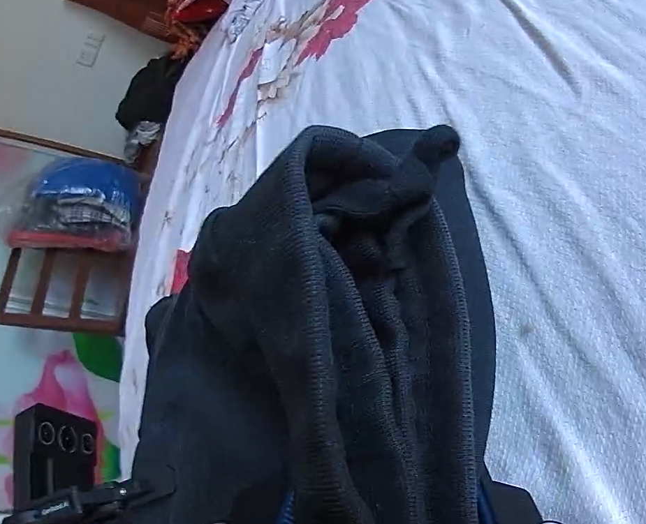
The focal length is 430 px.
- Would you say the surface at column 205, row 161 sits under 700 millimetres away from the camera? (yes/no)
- Yes
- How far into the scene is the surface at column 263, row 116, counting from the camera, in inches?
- 14.8 inches
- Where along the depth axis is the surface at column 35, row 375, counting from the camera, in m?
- 1.304 metres
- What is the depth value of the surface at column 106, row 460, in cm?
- 128.2 centimetres
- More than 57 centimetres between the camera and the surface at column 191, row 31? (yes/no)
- Yes
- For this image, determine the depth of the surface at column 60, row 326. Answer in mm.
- 1180 millimetres
